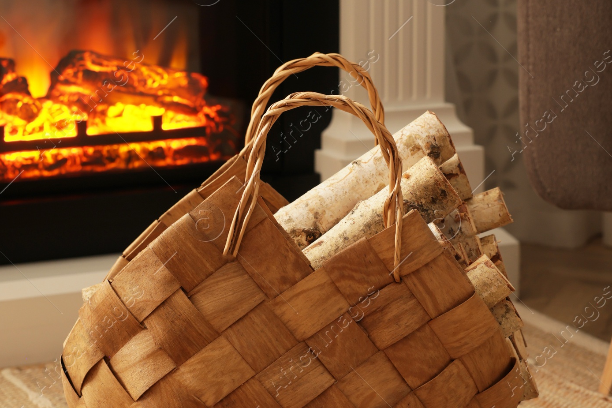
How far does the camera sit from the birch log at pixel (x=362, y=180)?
approx. 1.44 meters
